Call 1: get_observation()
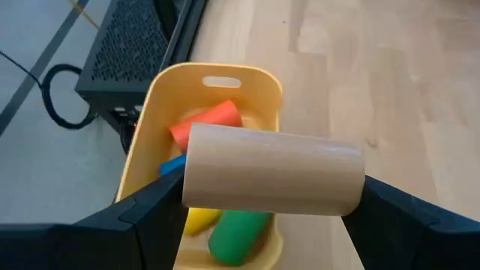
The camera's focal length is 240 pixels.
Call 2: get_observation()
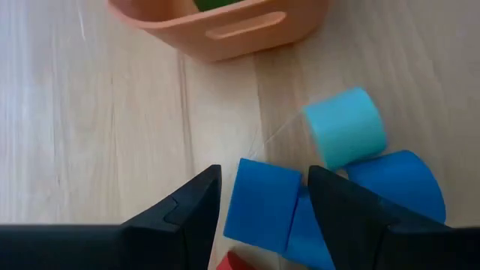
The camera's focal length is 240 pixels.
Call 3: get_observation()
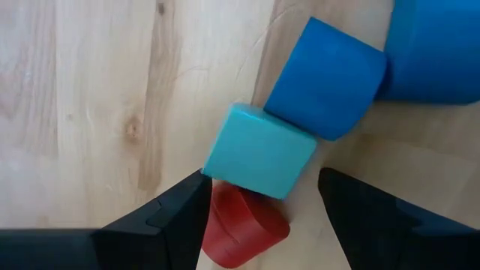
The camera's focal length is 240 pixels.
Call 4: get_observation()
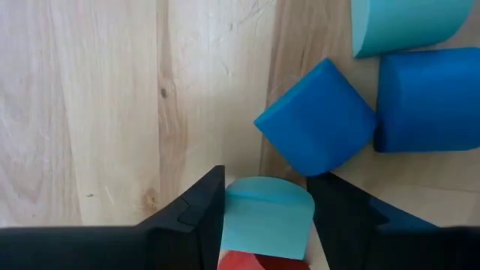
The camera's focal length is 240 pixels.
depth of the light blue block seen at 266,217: 3.7 inches
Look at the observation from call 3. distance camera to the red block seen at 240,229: 3.6 inches
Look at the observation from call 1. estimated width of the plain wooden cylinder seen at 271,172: 1.1 inches
